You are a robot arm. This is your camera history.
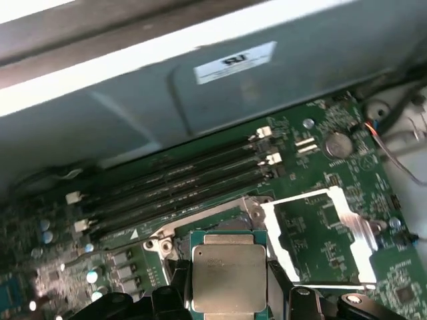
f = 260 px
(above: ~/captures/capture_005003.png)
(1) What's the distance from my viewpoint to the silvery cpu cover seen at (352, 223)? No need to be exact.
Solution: 151 millimetres
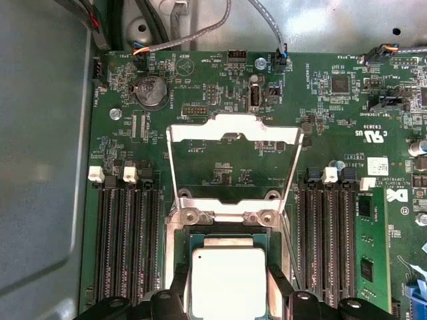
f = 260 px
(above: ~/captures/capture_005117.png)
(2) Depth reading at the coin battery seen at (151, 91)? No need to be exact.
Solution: 167 millimetres
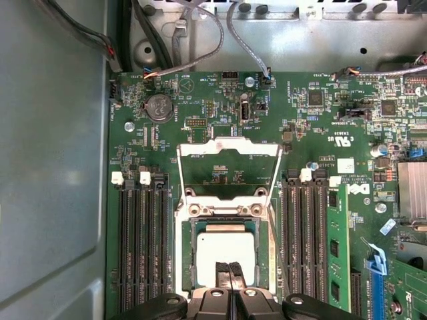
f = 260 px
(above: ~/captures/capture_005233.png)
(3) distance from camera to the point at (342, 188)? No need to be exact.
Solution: 176 millimetres
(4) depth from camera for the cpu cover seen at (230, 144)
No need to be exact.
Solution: 149 millimetres
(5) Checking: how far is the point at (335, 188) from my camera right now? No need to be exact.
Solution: 184 millimetres
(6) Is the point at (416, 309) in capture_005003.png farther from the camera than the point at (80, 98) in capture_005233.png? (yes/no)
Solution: yes
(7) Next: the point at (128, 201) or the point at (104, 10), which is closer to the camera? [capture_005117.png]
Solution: the point at (128, 201)
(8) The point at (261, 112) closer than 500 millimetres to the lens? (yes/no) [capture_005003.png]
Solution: yes
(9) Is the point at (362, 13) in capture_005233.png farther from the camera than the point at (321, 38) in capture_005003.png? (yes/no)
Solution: yes
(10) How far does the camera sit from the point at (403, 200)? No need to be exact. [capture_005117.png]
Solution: 164 millimetres
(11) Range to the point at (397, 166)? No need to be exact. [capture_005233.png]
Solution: 205 millimetres
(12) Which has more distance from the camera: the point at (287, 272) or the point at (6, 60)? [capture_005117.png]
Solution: the point at (287, 272)
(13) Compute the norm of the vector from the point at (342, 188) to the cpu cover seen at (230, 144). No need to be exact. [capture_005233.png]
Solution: 86 millimetres
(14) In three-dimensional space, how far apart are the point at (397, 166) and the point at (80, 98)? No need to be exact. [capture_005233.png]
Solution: 237 millimetres
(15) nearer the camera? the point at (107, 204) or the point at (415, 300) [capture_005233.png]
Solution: the point at (415, 300)
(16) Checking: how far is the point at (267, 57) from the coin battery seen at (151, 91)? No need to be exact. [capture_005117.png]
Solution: 79 millimetres
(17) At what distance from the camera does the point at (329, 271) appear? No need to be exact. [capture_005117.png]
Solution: 157 millimetres
